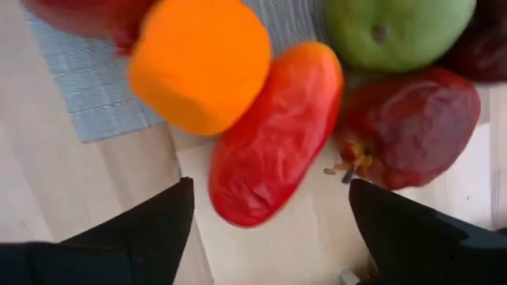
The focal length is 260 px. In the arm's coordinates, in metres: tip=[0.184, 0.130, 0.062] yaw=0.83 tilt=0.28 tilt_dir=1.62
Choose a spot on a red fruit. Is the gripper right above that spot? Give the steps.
Red fruit: at (268, 149)
Going straight down, the gripper lands at: (261, 170)
Offset right in the image ≈ 0.003 m
Offset up in the image ≈ 0.011 m
Image right, in the arm's axes = (cos(yaw), sin(yaw)) = (cos(0.83), sin(0.83)) = (0.675, 0.738)
Image up, in the arm's axes = (-sin(yaw), cos(yaw)) = (-0.738, 0.675)
Move = offset right · image right + offset up · image up = 0.003 · (0.675, 0.738) + 0.011 · (-0.738, 0.675) = (-0.006, 0.010) m
New position = tip + move = (0.184, 0.130) + (-0.006, 0.010) = (0.178, 0.140) m
Length of the move = √((-0.006)² + 0.010²) = 0.012 m
Lined up (within 0.02 m)? 0.012 < 0.02, so yes
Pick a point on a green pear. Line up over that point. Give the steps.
Green pear: at (391, 35)
Going straight down, the gripper lands at: (261, 170)
Offset right in the image ≈ 0.072 m
Offset up in the image ≈ 0.071 m
Image right, in the arm's axes = (cos(yaw), sin(yaw)) = (cos(0.83), sin(0.83)) = (0.675, 0.738)
Image up, in the arm's axes = (-sin(yaw), cos(yaw)) = (-0.738, 0.675)
Move = offset right · image right + offset up · image up = 0.072 · (0.675, 0.738) + 0.071 · (-0.738, 0.675) = (-0.004, 0.101) m
New position = tip + move = (0.184, 0.130) + (-0.004, 0.101) = (0.180, 0.231) m
Length of the move = √((-0.004)² + 0.101²) = 0.101 m
Lined up before moving (within 0.02 m)? 0.101 ≥ 0.02, so no
